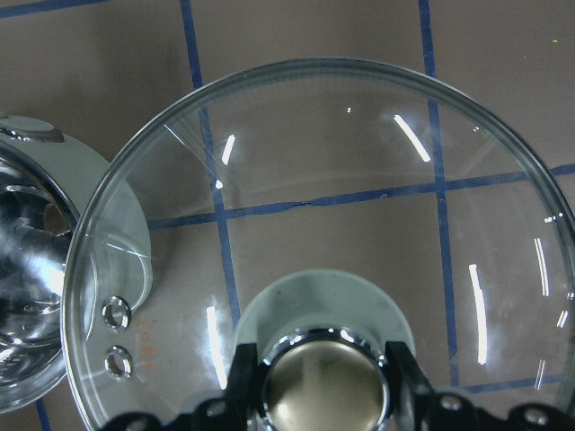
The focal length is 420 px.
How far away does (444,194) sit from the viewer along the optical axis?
43.7cm

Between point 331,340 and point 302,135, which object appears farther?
point 302,135

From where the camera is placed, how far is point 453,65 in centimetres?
41.9

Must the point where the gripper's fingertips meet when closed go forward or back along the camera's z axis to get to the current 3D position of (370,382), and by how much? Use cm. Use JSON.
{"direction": "back", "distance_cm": 3.0}

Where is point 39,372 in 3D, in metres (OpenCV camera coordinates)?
(-0.216, 0.136, 0.351)

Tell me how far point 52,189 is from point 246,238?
0.631 ft

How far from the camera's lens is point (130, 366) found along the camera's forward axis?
21.5cm

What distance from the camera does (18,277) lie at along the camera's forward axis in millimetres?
413

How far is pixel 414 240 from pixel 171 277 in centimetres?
26.5

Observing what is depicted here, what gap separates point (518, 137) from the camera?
0.607 feet

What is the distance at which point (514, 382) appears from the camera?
0.385 metres

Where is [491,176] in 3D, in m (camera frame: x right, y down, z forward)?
(0.206, -0.038, 0.430)

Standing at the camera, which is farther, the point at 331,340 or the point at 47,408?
the point at 47,408

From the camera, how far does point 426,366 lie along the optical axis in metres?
0.465

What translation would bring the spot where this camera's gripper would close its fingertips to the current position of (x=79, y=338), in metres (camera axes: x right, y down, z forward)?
(-0.112, 0.000, 0.037)

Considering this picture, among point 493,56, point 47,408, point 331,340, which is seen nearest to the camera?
point 331,340

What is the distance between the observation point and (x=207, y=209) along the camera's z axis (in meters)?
0.444

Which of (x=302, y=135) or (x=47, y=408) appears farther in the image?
(x=47, y=408)

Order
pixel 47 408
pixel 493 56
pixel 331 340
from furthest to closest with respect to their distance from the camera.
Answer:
pixel 47 408
pixel 493 56
pixel 331 340

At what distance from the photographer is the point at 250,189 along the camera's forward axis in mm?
439

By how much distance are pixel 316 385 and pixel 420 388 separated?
0.031 m

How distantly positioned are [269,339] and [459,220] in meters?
0.349

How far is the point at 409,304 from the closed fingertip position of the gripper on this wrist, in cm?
32.1

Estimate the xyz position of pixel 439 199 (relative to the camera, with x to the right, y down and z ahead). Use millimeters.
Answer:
(155, -14, 438)

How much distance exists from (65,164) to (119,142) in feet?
0.303

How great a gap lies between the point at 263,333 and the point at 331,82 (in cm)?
11.5

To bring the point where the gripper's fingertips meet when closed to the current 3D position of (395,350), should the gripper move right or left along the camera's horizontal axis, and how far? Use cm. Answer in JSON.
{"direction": "right", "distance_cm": 2.5}
